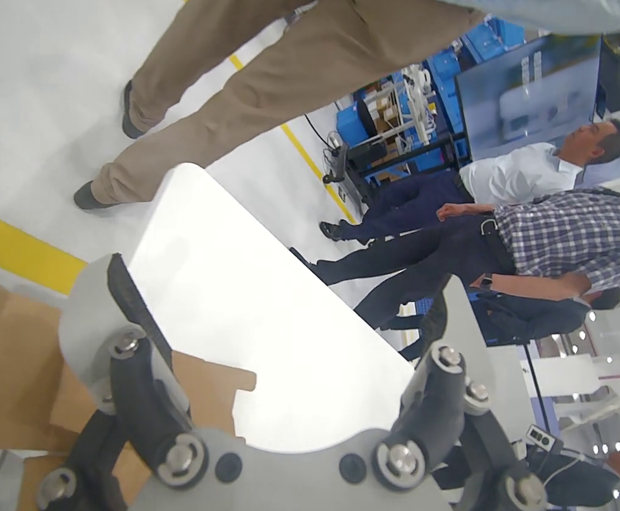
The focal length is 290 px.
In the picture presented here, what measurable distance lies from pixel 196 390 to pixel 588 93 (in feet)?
8.855

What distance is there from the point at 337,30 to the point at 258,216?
991 millimetres

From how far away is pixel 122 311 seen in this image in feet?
0.276

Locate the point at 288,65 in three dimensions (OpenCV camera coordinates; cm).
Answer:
(-4.5, -39.5, 60.3)

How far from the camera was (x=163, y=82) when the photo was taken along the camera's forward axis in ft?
2.581

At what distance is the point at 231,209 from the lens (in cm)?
33.1

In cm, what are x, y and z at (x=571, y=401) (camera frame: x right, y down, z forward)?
(468.3, 260.5, 501.8)

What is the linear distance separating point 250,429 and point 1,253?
0.702 m

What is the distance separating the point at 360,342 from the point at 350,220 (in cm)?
215.4

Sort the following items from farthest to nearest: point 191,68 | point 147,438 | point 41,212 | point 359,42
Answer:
point 191,68 → point 41,212 → point 359,42 → point 147,438

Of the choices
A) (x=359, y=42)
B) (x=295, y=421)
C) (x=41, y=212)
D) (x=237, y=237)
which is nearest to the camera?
(x=237, y=237)

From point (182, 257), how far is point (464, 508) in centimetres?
25.0

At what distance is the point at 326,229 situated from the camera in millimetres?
2092

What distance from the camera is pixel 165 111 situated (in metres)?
0.878

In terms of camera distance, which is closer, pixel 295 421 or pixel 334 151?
pixel 295 421

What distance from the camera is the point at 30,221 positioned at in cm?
63.2

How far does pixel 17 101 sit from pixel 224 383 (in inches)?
36.53

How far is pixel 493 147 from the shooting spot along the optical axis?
7.294 feet

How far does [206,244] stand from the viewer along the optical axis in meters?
0.282

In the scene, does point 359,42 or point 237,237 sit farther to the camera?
point 359,42

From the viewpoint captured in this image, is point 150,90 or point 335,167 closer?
point 150,90

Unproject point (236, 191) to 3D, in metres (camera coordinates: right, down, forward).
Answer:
(-0.347, -0.302, 1.357)

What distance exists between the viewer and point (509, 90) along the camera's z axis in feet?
6.156
